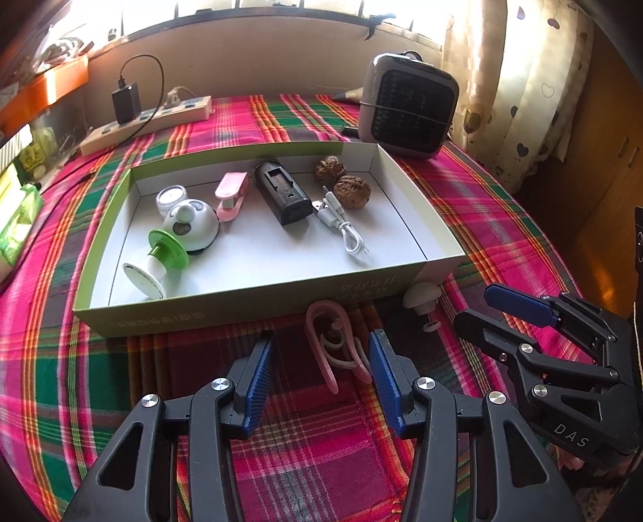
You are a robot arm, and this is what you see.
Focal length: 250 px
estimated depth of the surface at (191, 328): 12.4 centimeters
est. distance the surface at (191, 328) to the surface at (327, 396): 8.3 centimeters
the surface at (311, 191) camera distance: 21.0 centimeters
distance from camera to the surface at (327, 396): 11.9 centimeters
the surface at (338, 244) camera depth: 17.9 centimeters
